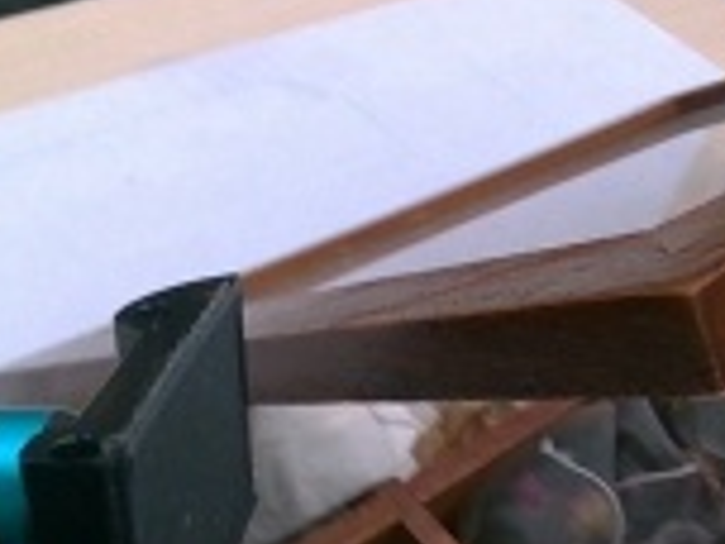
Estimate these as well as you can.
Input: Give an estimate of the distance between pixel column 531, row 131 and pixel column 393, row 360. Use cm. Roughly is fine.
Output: Best guess: 35 cm.
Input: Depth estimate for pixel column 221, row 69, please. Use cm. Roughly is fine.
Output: 43 cm.
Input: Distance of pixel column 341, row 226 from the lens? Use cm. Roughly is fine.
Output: I'd say 38 cm.
